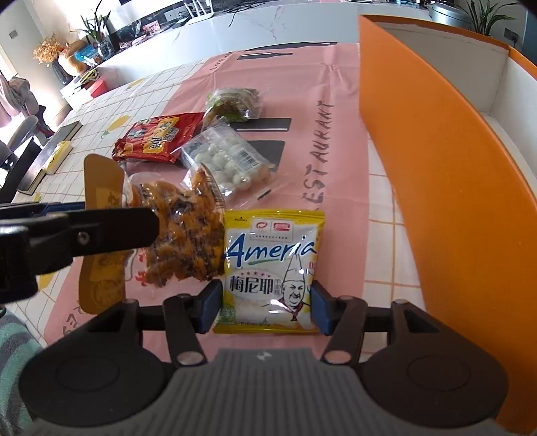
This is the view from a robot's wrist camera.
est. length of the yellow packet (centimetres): 7
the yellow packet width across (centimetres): 5
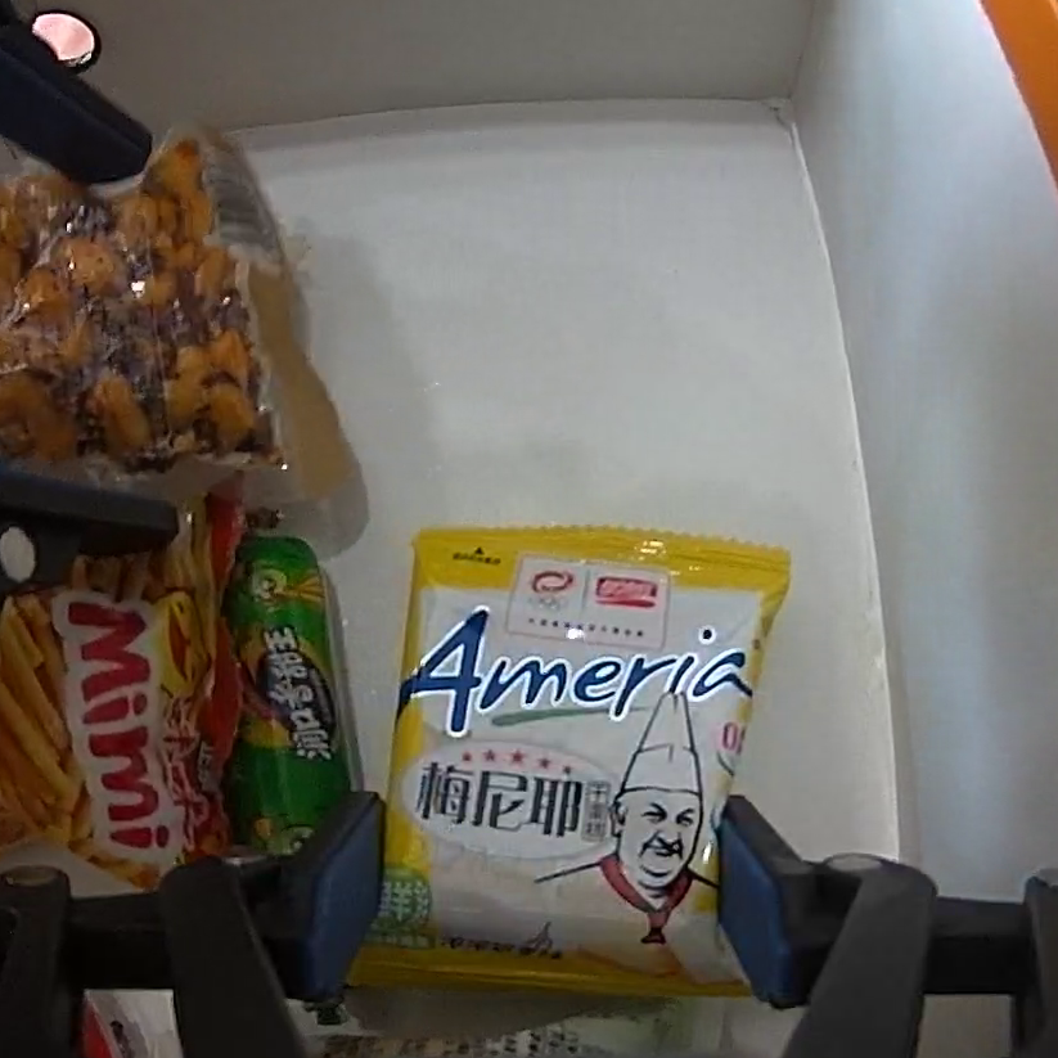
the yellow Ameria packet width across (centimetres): 5
